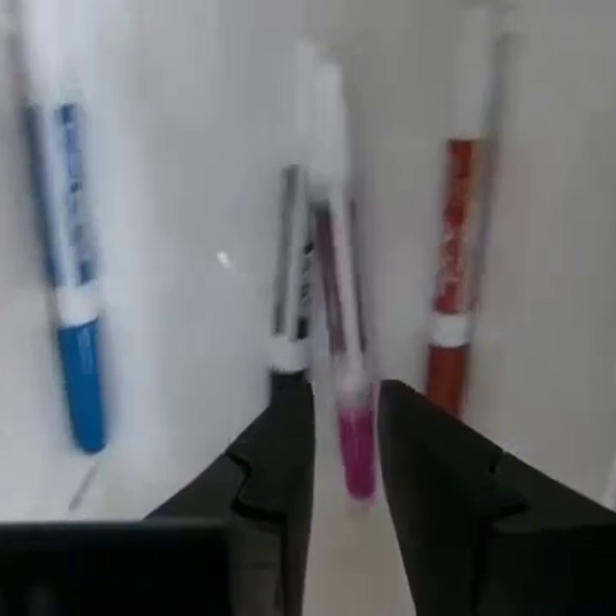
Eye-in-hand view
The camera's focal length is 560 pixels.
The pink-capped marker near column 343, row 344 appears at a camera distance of 162 millimetres.
